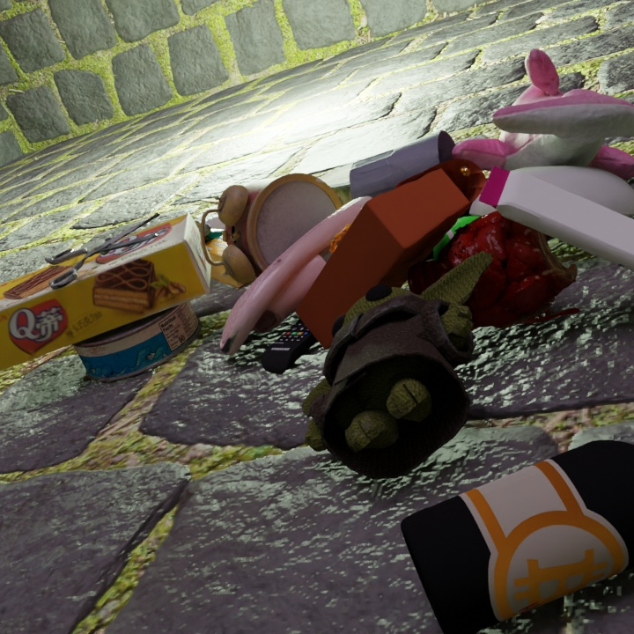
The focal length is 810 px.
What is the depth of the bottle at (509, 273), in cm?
61.0
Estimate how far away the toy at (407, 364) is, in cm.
53.1
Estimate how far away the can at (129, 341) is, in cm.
84.5
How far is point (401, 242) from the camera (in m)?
0.630
